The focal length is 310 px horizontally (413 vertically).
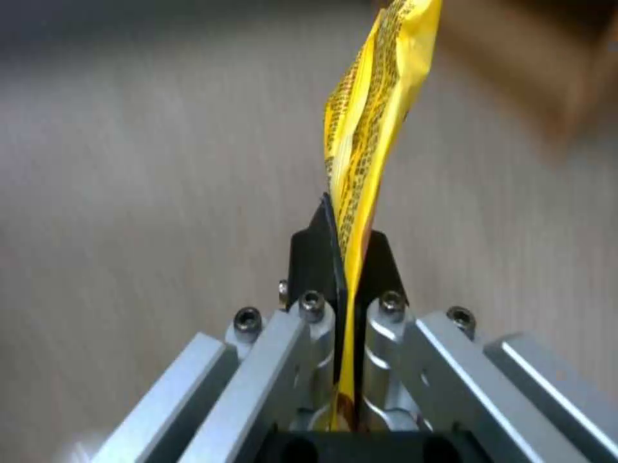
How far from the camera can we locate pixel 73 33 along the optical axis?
414mm

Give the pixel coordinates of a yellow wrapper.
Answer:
[370,122]

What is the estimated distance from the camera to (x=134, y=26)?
446 millimetres

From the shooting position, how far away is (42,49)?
0.404m

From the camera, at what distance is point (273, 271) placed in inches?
12.57

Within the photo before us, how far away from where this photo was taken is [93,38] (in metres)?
0.427

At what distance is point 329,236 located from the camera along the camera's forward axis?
118 mm

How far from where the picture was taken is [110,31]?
1.423 ft

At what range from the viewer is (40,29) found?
0.393 meters
